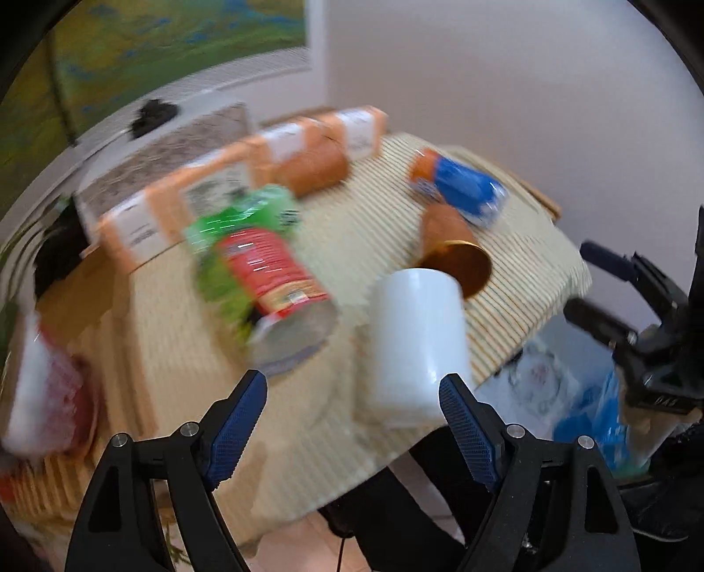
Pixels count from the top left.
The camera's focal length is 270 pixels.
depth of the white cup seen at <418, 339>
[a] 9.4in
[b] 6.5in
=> [b]
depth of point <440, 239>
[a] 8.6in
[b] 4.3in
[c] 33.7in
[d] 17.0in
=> [a]
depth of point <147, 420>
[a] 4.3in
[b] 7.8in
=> [b]
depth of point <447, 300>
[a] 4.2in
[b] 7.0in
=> [b]
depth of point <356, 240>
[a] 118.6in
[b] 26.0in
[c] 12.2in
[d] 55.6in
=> [c]
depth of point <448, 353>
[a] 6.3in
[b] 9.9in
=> [a]
